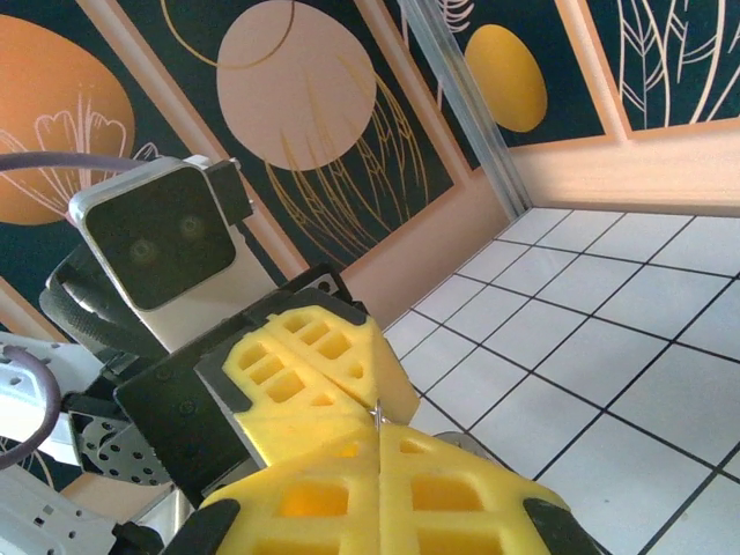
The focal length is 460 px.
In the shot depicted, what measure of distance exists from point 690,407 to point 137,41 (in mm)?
778

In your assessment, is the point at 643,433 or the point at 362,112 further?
the point at 362,112

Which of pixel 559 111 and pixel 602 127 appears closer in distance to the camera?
pixel 602 127

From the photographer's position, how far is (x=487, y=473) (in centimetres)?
7.0

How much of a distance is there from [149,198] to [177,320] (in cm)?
4.5

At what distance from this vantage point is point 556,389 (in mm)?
474

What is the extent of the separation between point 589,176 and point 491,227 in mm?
214

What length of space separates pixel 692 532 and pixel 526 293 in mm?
365

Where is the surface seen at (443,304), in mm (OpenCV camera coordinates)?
(120, 36, 741)

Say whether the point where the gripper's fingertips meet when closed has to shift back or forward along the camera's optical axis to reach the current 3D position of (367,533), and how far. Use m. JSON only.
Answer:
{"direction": "back", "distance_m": 0.037}

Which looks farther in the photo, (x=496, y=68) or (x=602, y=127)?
(x=496, y=68)

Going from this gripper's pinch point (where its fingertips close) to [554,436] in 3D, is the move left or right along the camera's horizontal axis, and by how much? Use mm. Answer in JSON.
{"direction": "right", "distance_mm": 173}

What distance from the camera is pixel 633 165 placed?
631mm

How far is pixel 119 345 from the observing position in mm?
232

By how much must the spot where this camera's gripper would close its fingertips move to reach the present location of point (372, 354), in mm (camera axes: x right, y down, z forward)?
(-1, -14, 36)

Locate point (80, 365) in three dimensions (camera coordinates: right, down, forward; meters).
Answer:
(-0.188, 0.054, 0.294)

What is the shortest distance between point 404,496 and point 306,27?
777 mm

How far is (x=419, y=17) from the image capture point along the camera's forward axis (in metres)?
0.75

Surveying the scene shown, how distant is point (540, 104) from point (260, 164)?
0.45m

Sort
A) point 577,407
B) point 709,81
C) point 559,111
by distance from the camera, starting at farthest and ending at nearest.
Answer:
point 559,111 > point 709,81 > point 577,407

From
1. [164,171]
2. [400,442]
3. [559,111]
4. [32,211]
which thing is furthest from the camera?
[559,111]

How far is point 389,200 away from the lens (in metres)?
0.81

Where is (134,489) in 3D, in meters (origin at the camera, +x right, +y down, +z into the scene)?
(-0.380, 0.335, 0.732)

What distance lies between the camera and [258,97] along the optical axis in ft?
2.30

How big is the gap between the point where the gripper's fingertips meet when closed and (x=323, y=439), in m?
0.03

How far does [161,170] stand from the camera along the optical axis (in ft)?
0.50

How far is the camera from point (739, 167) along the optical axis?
0.51 m
